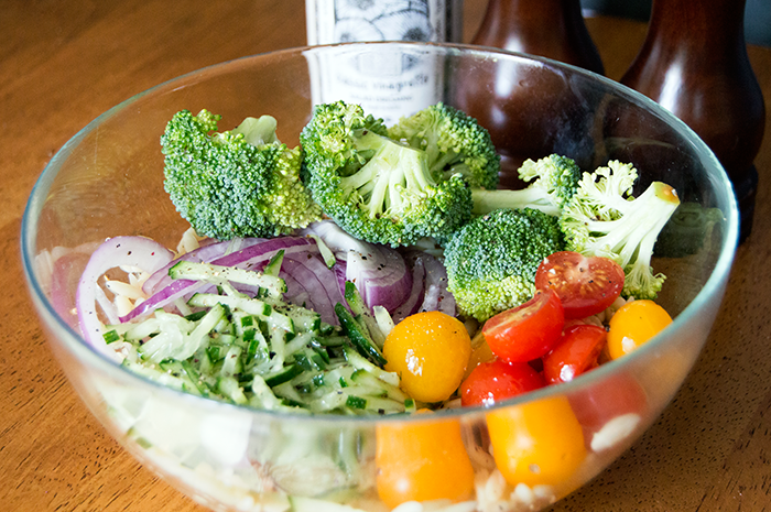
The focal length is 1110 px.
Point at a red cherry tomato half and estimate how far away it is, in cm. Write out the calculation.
Location: (581, 282)
Edge pixels: (536, 271), (620, 292)
Apparent size = √((620 - 536)² + (292 - 271)²) = 87 px
Real size ≈ 2.9 cm
Depth = focal length · real size / apparent size = 1110 · 2.9 / 87 = 37.0 cm
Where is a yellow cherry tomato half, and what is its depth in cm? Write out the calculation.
Location: (422, 463)
Edge pixels: (376, 458), (473, 468)
Apparent size = √((473 - 376)² + (468 - 458)²) = 98 px
Real size ≈ 2.7 cm
Depth = focal length · real size / apparent size = 1110 · 2.7 / 98 = 30.6 cm
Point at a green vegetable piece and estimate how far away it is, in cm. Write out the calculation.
Location: (377, 181)
Edge pixels: (302, 132), (454, 229)
Apparent size = √((454 - 302)² + (229 - 132)²) = 180 px
Real size ≈ 6.6 cm
Depth = focal length · real size / apparent size = 1110 · 6.6 / 180 = 40.7 cm
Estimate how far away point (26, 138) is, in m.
0.534
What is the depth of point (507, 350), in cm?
35.3
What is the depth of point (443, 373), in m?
0.358
